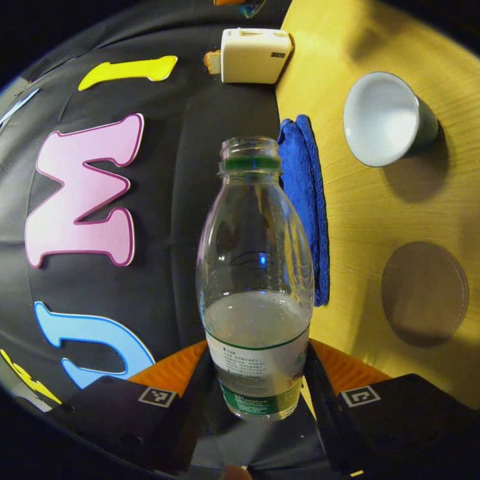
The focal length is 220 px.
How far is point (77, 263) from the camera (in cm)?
31.1
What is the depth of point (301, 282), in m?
0.10
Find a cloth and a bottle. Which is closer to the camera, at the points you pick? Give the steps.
Cloth: pixel (293, 131), depth ≈ 30.8 cm
Bottle: pixel (255, 259), depth ≈ 8.8 cm
Comparison: 8.8 < 30.8
Closer to the camera: bottle
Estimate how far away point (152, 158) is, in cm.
36.6
